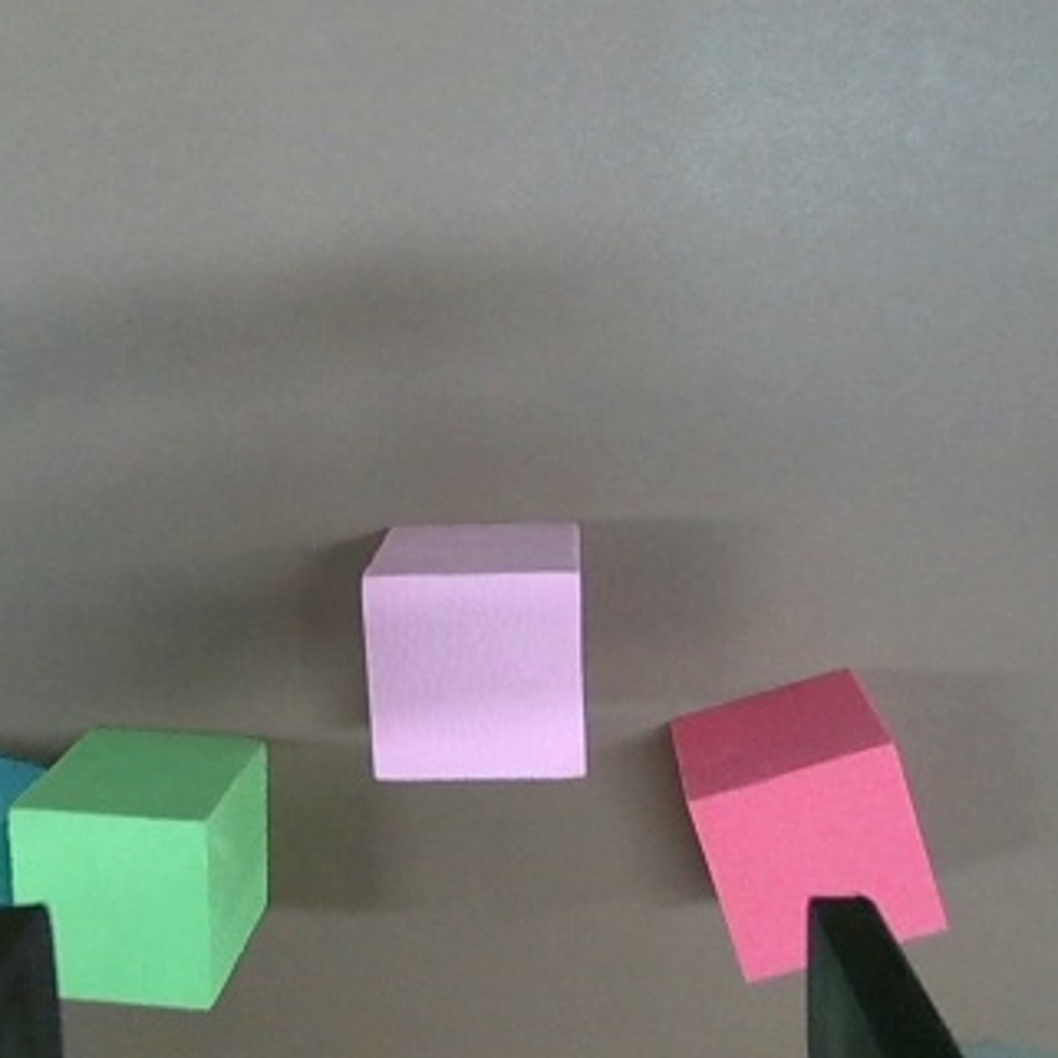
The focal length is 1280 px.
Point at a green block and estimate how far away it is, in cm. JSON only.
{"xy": [140, 835], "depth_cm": 36.5}
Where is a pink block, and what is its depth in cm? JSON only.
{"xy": [792, 776], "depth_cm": 35.5}
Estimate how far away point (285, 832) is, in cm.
42.7
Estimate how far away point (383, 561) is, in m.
0.361
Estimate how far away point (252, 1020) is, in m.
0.441
